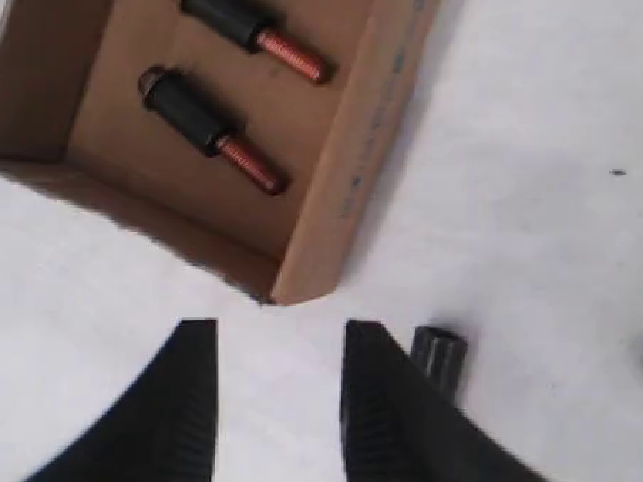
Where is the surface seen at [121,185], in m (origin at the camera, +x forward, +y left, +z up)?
(0.334, 0.097, 0.027)

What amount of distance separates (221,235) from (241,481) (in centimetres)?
10.3

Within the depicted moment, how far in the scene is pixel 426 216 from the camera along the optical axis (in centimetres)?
28.0

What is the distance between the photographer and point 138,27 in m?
0.34

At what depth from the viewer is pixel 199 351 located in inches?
3.99

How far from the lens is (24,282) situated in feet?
1.15

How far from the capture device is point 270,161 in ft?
1.00

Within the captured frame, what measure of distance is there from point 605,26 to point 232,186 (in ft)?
0.53

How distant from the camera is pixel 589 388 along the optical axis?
255 mm

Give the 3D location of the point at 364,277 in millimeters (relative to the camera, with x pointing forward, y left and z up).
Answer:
(286, -17, -15)

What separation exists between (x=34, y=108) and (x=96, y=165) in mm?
39

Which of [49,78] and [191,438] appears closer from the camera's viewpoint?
[191,438]

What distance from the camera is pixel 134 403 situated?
0.09 meters

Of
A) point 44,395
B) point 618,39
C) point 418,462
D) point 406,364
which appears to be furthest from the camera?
point 44,395

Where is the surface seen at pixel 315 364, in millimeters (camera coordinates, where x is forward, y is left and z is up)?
(291, 3, -50)

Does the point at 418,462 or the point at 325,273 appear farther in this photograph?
the point at 325,273

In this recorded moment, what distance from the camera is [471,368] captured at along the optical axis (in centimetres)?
26.9

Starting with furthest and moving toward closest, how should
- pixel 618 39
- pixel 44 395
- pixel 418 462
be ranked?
pixel 44 395, pixel 618 39, pixel 418 462

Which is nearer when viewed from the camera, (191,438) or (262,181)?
(191,438)

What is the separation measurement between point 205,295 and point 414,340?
0.315 ft

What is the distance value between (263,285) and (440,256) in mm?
69

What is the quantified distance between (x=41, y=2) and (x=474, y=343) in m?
0.24

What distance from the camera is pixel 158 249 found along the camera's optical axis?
324mm
